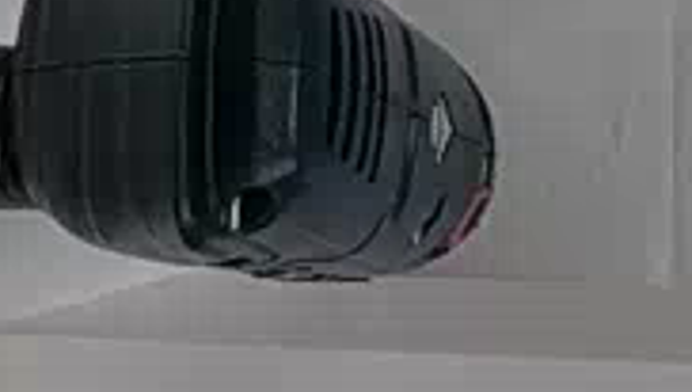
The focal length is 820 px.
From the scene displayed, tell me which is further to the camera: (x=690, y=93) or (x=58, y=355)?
(x=690, y=93)

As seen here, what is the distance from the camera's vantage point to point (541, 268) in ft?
2.74

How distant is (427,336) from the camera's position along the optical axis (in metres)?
0.31

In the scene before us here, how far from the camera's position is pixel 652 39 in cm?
83.0

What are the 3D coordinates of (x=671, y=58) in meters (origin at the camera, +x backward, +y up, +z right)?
(-0.827, 0.139, 0.331)

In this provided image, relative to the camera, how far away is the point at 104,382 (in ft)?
0.94

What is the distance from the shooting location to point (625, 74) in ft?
2.73

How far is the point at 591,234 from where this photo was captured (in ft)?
2.72

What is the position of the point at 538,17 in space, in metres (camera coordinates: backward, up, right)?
(-0.843, 0.184, 0.199)

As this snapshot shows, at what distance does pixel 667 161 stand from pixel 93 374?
2.245 feet

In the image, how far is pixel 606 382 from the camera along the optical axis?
0.881 feet

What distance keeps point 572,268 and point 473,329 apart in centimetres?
53.3

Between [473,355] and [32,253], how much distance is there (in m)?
0.19

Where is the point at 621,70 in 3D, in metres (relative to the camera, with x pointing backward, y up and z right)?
(-0.832, 0.128, 0.282)

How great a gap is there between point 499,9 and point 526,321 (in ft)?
1.82

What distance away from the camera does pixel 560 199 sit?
83.5 cm

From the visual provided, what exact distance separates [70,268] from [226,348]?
12.8 cm

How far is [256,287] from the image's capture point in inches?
17.53

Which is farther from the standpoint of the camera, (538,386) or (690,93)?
(690,93)
